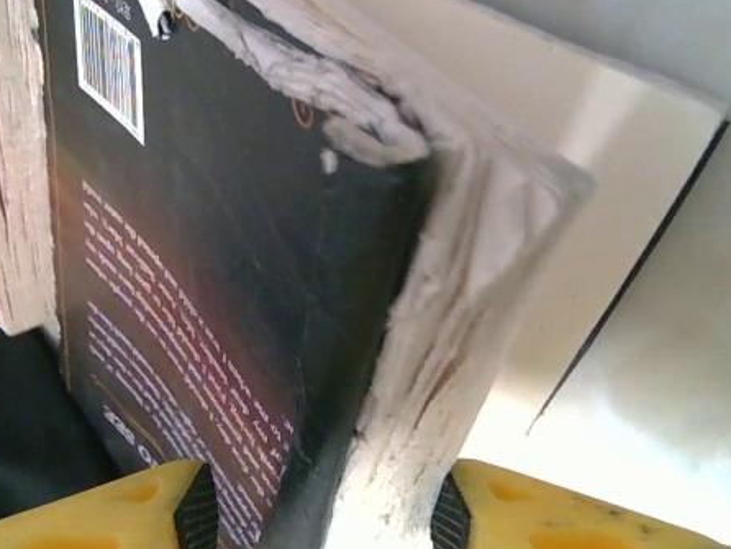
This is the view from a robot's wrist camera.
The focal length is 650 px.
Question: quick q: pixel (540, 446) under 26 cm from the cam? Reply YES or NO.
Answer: YES

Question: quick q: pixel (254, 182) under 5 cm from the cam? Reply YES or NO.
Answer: NO

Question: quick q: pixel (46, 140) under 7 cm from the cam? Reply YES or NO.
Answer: NO

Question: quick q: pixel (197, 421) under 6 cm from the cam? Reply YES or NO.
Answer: NO

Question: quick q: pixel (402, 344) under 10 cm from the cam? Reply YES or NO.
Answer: YES

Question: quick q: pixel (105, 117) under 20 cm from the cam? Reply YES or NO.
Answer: YES

